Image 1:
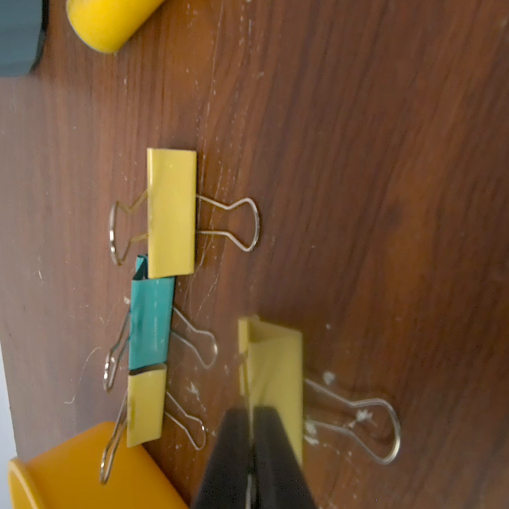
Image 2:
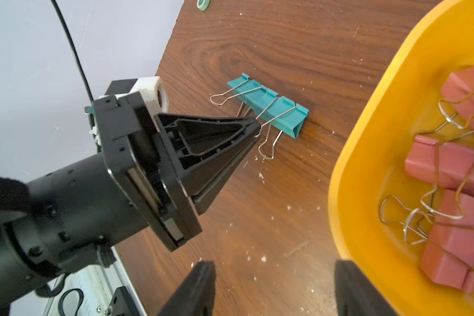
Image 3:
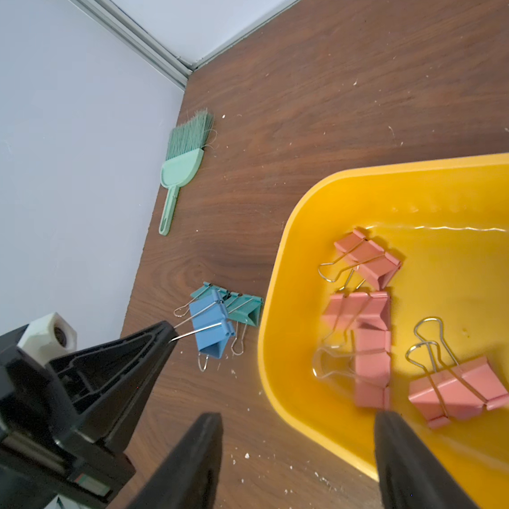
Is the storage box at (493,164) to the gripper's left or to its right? Right.
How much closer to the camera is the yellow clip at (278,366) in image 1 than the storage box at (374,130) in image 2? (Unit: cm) 2.7 centimetres.
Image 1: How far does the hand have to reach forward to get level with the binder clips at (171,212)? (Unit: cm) About 6.8 centimetres.
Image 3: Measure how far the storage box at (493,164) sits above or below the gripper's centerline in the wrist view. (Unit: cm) 5.9 centimetres up.
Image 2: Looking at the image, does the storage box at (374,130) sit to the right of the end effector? Yes.
